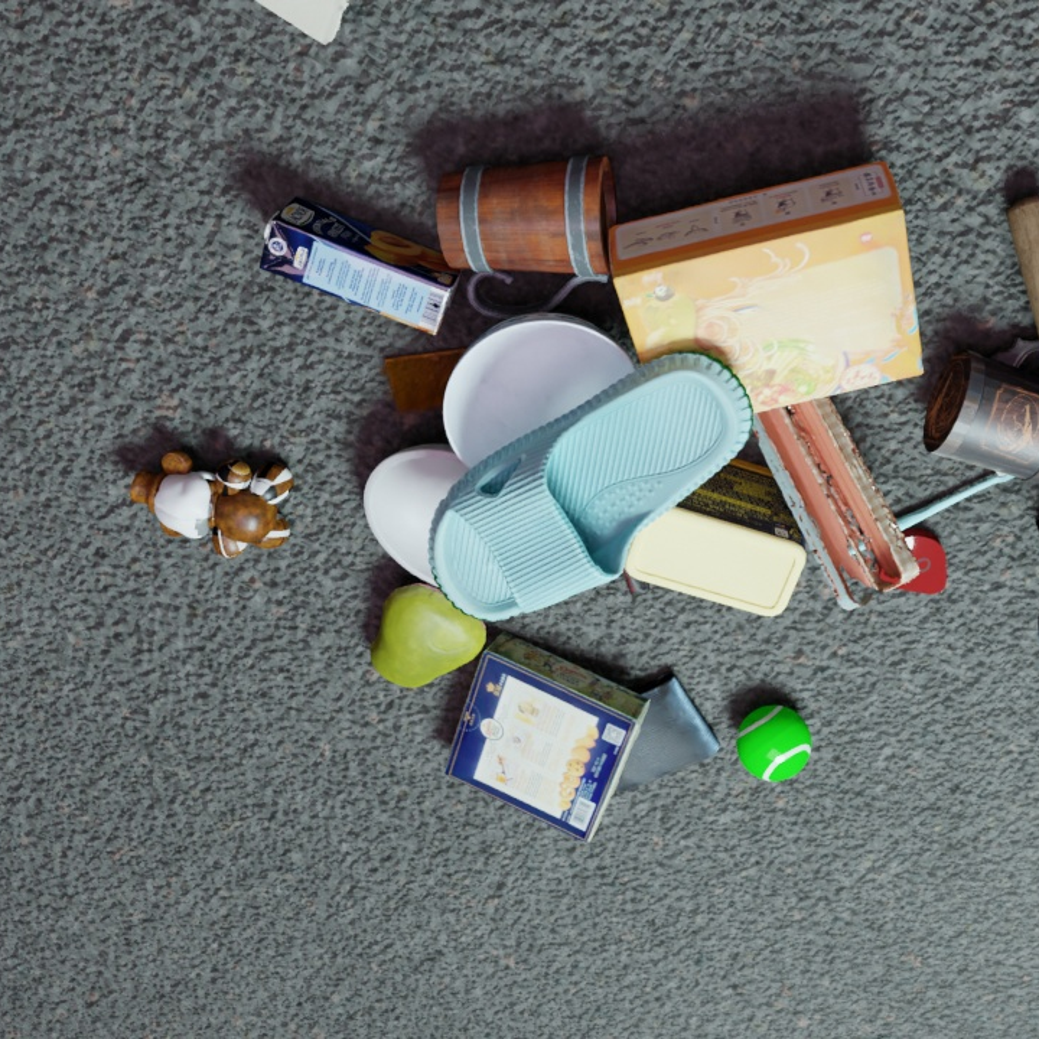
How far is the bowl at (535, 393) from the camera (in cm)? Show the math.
Edge pixels: (447, 441), (617, 344)
Real size ≈ 14.3 cm
Apparent size = √((617 - 447)² + (441 - 344)²) = 196 px
Focal length ≈ 1320 px
Distance = focal length × real size / apparent size = 1320 × 14.3 / 196 = 96.3 cm
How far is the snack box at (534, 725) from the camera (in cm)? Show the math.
Edge pixels: (466, 698), (622, 770)
Real size ≈ 14.9 cm
Apparent size = √((622 - 466)² + (770 - 698)²) = 172 px
Distance = focal length × real size / apparent size = 1320 × 14.9 / 172 = 114.3 cm
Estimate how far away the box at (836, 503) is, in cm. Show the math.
Edge pixels: (785, 407), (884, 591)
Real size ≈ 15.6 cm
Apparent size = √((884 - 785)² + (591 - 407)²) = 209 px
Distance = focal length × real size / apparent size = 1320 × 15.6 / 209 = 98.5 cm
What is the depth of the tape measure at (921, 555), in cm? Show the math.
Edge pixels: (921, 527), (921, 594)
Real size ≈ 5.5 cm
Apparent size = 594 - 527 = 67 px
Distance = focal length × real size / apparent size = 1320 × 5.5 / 67 = 108.4 cm
